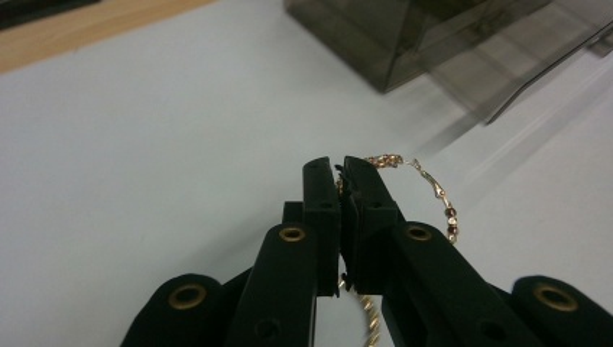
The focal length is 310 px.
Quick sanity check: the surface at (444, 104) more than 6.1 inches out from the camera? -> Yes
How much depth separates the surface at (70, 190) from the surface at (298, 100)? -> 1.7 inches
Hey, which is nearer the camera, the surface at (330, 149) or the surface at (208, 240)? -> The surface at (208, 240)
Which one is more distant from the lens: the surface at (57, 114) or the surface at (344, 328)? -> The surface at (57, 114)
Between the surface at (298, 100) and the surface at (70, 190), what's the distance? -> 6.2 inches
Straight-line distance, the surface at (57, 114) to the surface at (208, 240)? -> 5.9 inches
